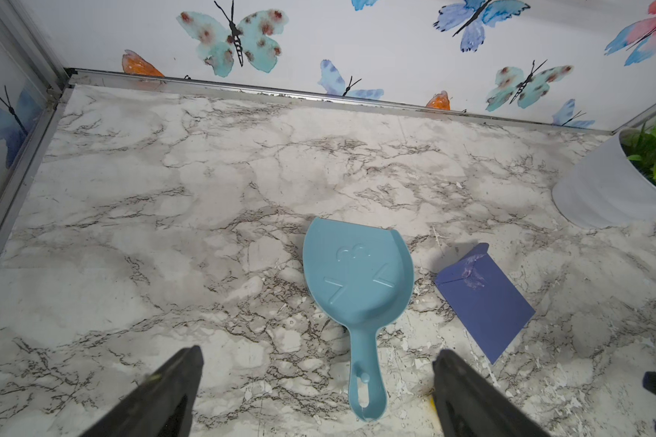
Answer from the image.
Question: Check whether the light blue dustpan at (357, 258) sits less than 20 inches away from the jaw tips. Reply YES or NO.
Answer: YES

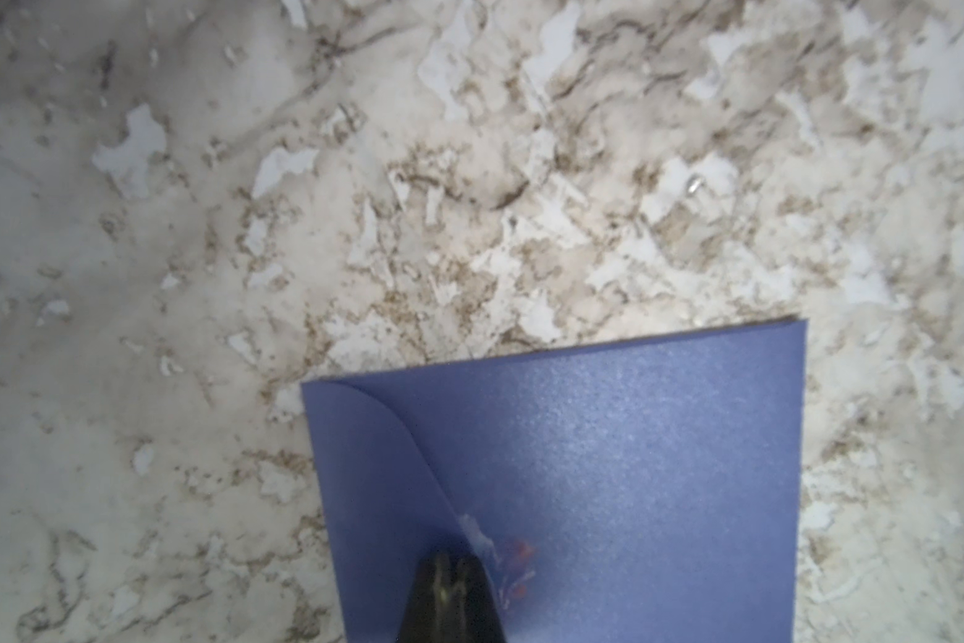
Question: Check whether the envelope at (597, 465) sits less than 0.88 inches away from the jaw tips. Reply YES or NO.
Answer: NO

